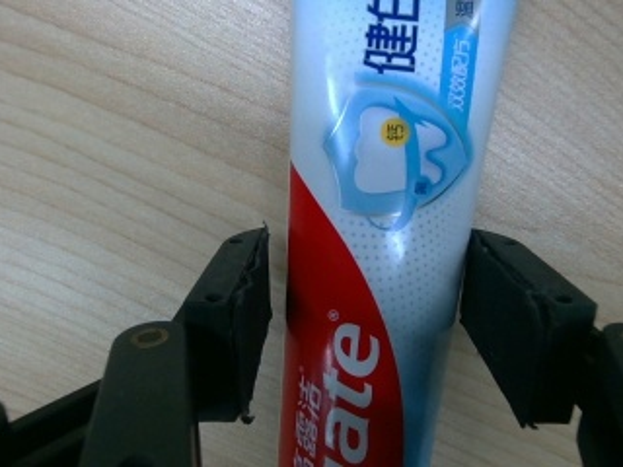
<question>So is pixel [405, 234] further from the camera than 6 cm, would you say? Write 1 for yes and 0 for no.</question>
<answer>1</answer>
<question>Locate a toothpaste tube and estimate the distance from the camera (cm).</question>
<answer>[376, 242], 9 cm</answer>
